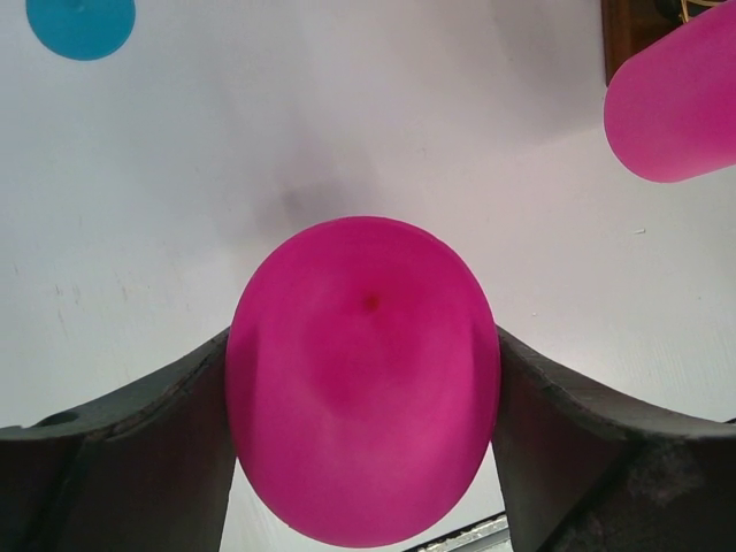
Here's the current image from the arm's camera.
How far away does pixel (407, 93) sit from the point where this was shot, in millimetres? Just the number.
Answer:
352
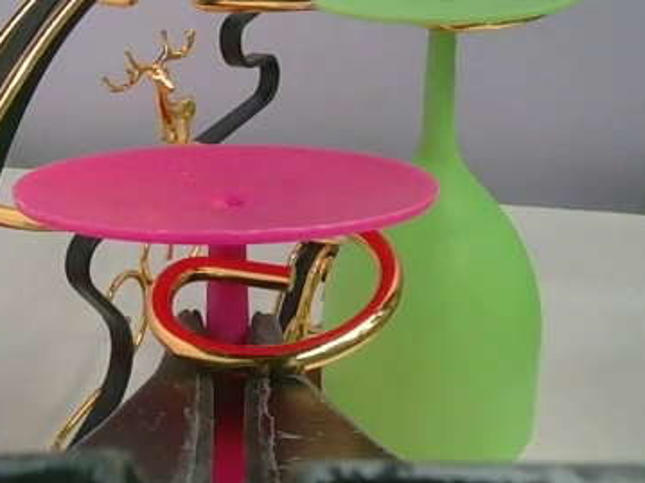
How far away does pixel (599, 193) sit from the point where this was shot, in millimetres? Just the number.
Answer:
676
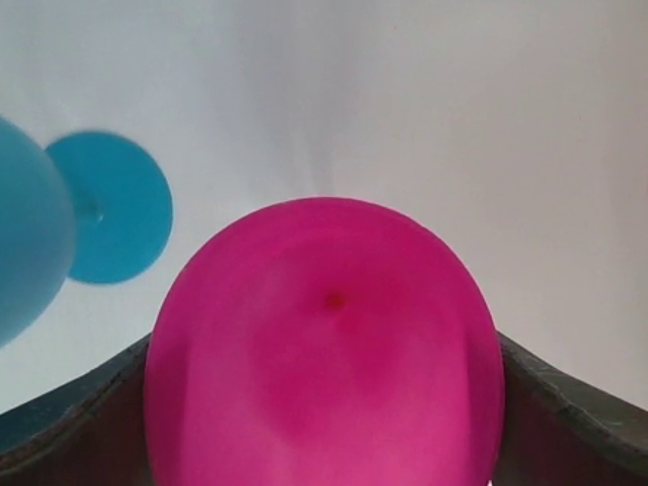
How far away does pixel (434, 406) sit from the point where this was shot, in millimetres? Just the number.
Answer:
116
